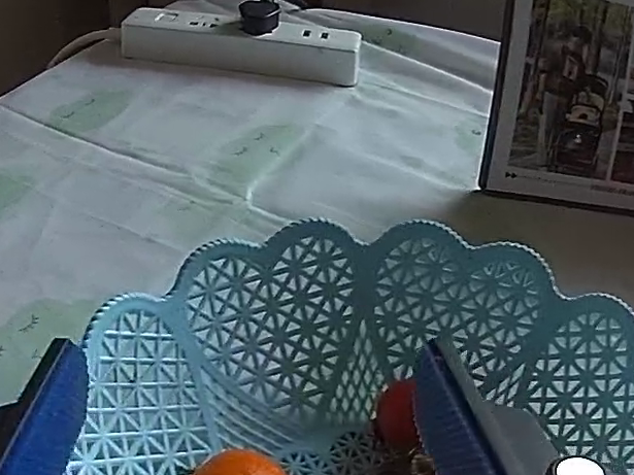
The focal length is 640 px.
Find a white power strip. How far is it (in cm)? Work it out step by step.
Pixel: (300, 47)
Edges: (122, 24), (358, 56)
Apparent span = √((358 − 122)² + (56 − 24)²) = 238 px
Physical span ≈ 18.5 cm
Depth = focal length × physical span / apparent span = 640 × 18.5 / 238 = 49.7 cm
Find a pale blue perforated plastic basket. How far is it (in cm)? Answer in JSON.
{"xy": [271, 345], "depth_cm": 23.1}
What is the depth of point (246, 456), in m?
0.18
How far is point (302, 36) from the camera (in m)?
0.47
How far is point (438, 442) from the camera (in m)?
0.10
